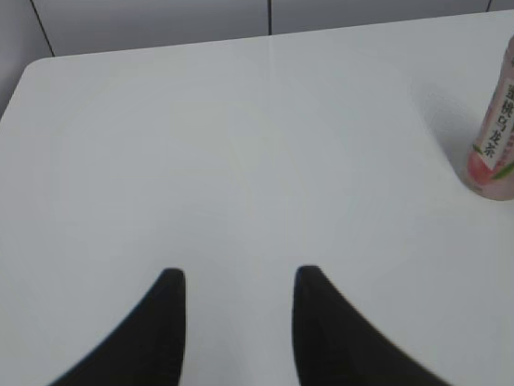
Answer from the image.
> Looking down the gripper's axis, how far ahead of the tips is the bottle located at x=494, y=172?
27.5 centimetres
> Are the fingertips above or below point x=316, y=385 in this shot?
above
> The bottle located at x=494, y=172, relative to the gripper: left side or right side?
right
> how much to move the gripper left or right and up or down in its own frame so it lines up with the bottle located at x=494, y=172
22.6 centimetres right, 7.3 centimetres down
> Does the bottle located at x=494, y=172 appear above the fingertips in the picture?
yes
